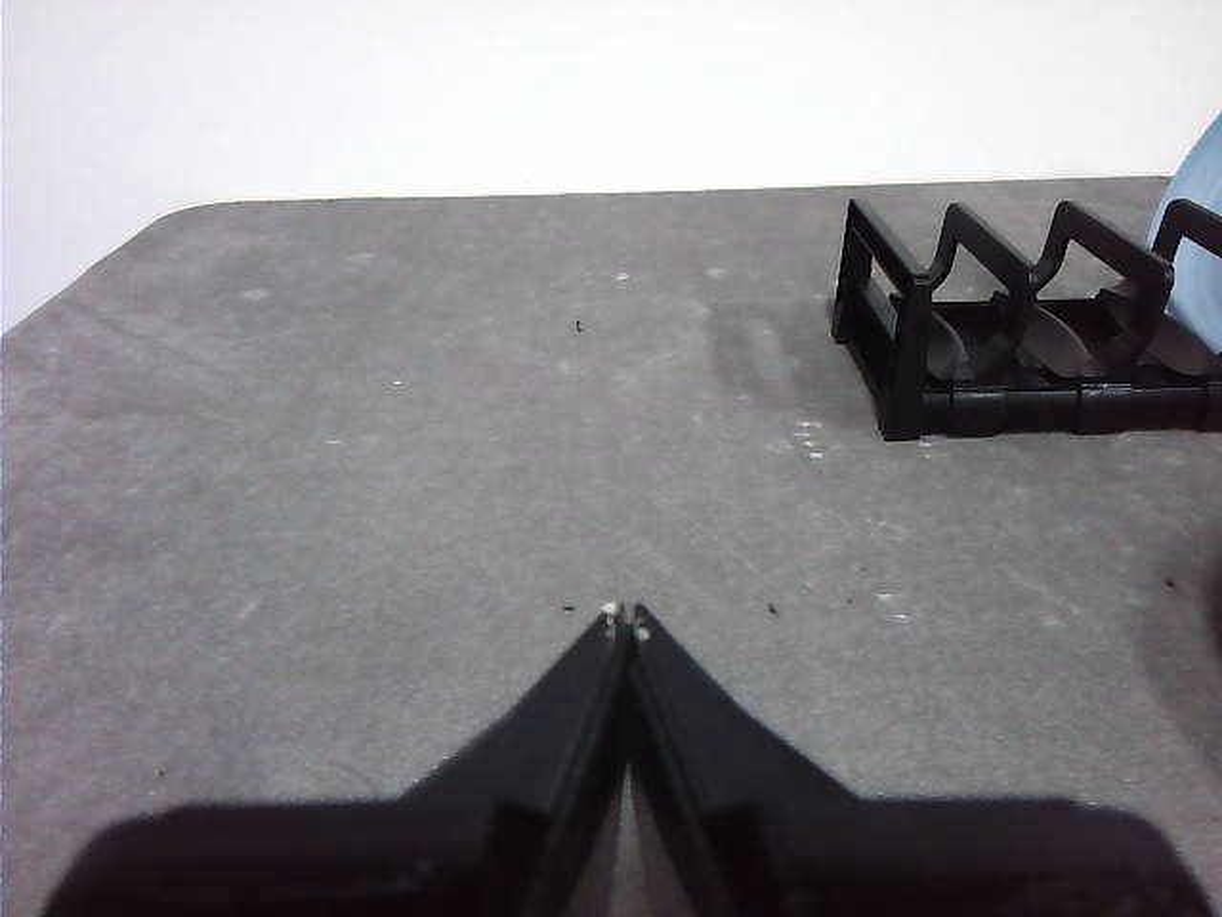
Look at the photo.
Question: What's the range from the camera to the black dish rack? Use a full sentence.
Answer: From the look of it, the black dish rack is 43.4 cm from the camera.

